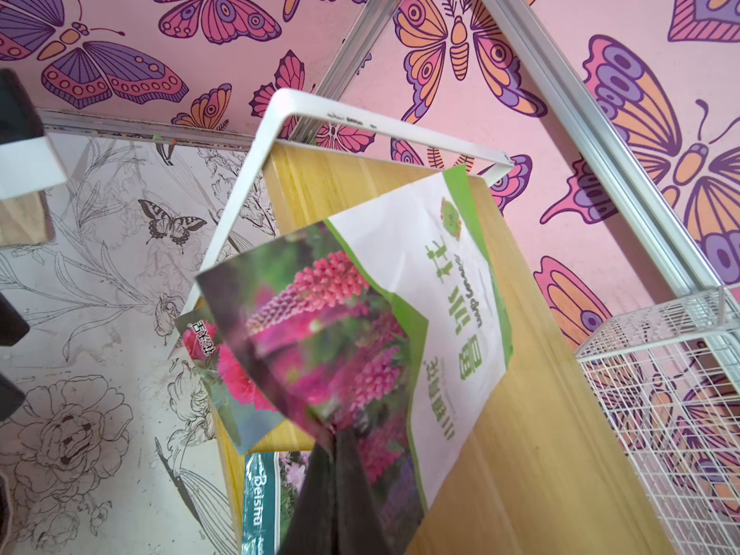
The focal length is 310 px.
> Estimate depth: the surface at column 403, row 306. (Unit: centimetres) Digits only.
12
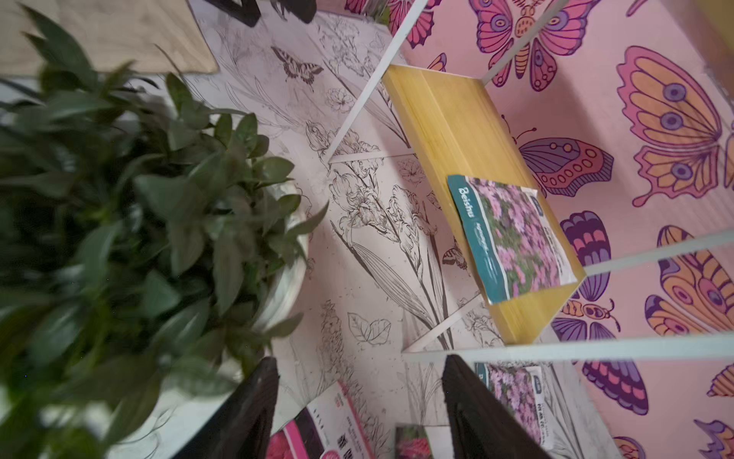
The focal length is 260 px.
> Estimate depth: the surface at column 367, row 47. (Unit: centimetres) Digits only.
56
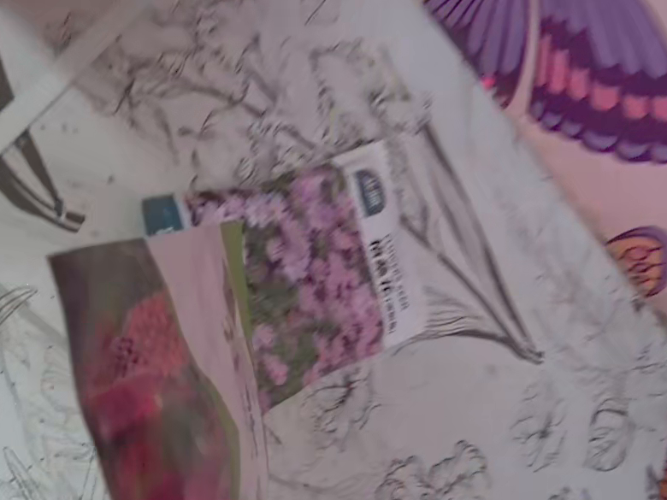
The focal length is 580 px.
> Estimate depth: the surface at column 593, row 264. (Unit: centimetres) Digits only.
52
